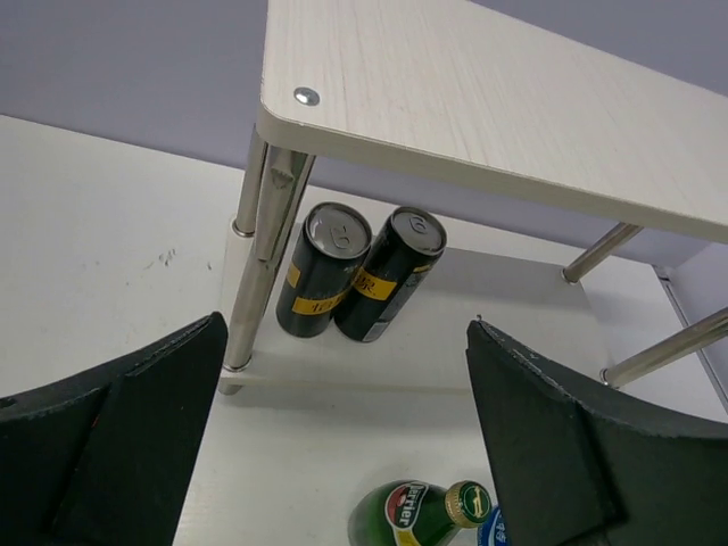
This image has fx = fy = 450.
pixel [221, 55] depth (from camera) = 51.9 cm.
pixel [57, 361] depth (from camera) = 42.0 cm.
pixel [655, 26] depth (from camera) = 50.9 cm.
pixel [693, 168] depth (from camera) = 30.4 cm.
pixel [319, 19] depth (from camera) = 24.3 cm.
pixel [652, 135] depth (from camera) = 31.2 cm.
